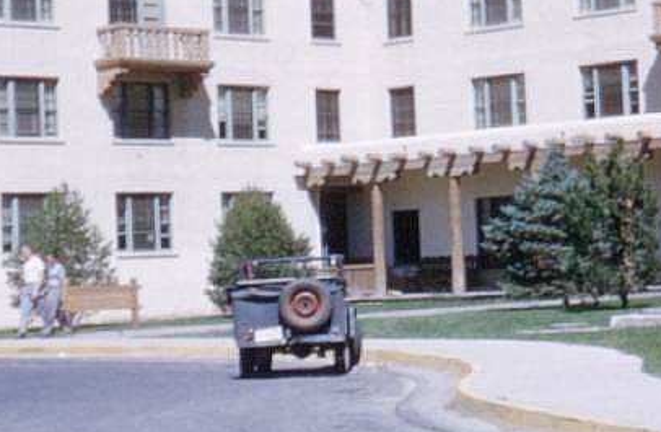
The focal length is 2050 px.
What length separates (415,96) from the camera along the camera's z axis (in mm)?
56251

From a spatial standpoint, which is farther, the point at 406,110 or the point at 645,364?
the point at 406,110

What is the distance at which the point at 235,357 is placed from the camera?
2977cm

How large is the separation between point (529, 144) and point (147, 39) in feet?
32.4

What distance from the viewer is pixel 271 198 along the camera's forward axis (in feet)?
175

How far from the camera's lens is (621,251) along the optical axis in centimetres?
3676

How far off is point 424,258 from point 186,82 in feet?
28.9

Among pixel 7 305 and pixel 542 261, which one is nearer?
pixel 542 261

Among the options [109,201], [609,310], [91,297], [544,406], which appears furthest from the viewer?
[109,201]

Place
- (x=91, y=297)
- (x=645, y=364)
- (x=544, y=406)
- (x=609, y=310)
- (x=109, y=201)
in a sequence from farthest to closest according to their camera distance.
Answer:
(x=109, y=201)
(x=91, y=297)
(x=609, y=310)
(x=645, y=364)
(x=544, y=406)

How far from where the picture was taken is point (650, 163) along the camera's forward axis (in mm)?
50917

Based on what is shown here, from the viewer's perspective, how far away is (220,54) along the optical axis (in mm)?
53621

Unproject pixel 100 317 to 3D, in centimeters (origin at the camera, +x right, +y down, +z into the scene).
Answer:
(-552, 241, 4938)

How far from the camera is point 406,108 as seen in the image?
56.8m

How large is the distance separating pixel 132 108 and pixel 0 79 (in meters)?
4.04

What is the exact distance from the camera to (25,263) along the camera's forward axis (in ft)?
135

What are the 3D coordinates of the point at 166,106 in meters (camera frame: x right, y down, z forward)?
(-4.22, -2.81, 52.87)

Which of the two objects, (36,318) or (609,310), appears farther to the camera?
(36,318)

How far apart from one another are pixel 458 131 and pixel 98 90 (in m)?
10.0

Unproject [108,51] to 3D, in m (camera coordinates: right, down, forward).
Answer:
(-5.51, -4.08, 50.79)

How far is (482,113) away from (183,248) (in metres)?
8.90

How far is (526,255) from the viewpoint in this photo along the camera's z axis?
124 feet

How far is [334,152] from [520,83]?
5329 millimetres
